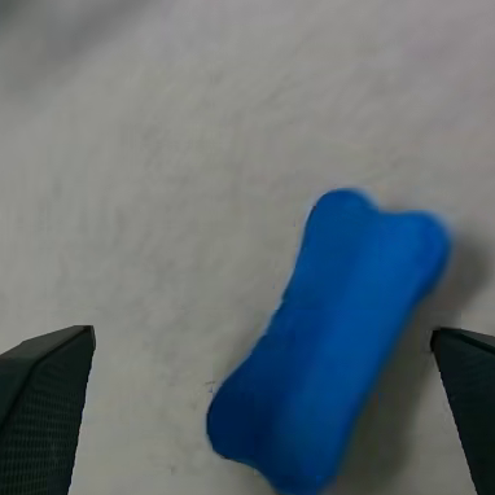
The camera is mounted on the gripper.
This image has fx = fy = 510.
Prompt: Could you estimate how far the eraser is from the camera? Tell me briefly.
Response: 11.3 centimetres, roughly.

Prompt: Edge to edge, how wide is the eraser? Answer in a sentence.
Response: I'd put it at 2.7 centimetres.

